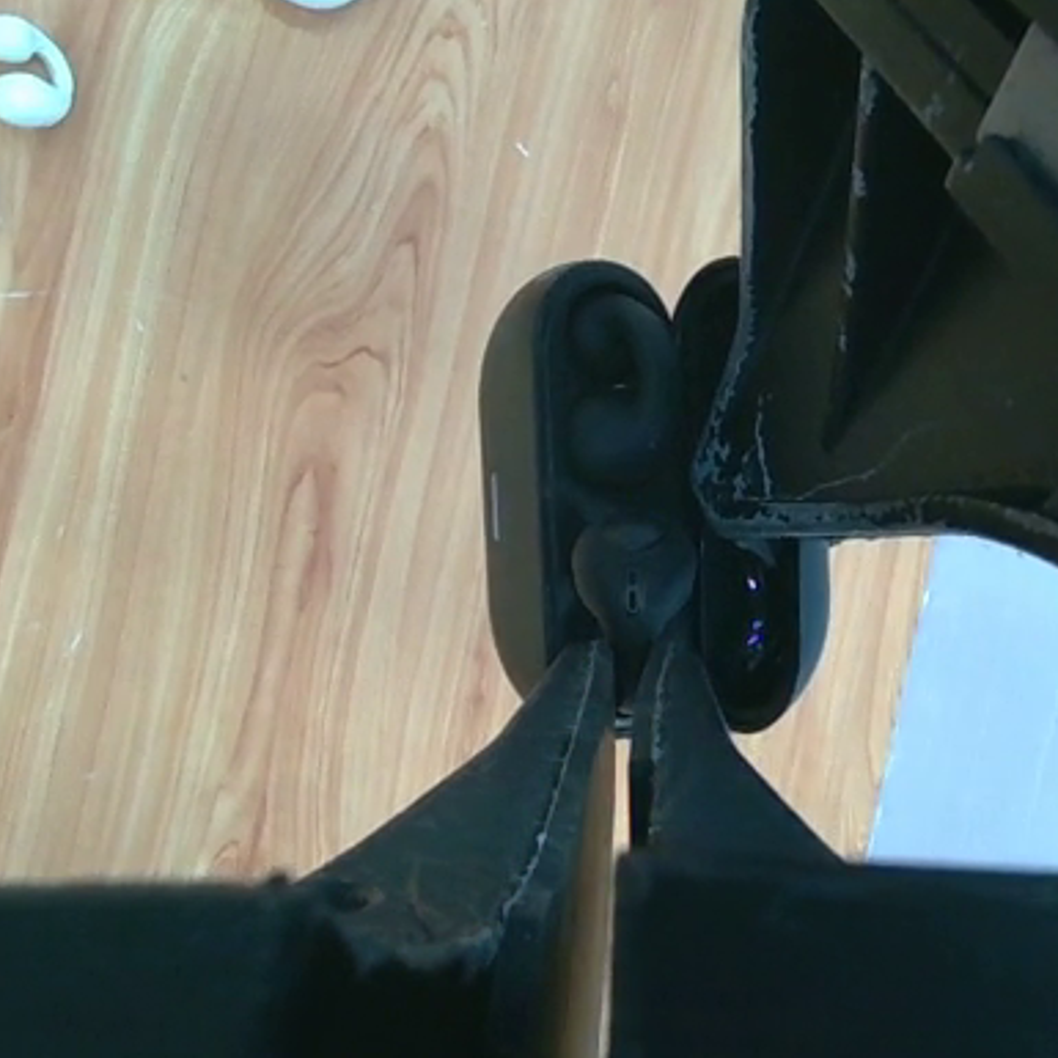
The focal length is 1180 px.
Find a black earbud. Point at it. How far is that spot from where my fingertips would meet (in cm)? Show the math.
Where the fingertips would meet: at (611, 683), depth ~ 14.9 cm
Black earbud: at (625, 353), depth ~ 16.3 cm
Forward = object depth - fingertip depth = 16.3 - 14.9 = 1.4 cm
Right of the fingertips ~ 0.1 cm
Down from the fingertips ~ -4.4 cm
Total distance = sqrt(forward**2 + right**2 + down**2) = sqrt(1.4**2 + 0.1**2 + (-4.4)**2) = 4.6 cm
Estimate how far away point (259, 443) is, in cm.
37.5
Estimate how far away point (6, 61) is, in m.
0.31
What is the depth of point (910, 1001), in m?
0.03
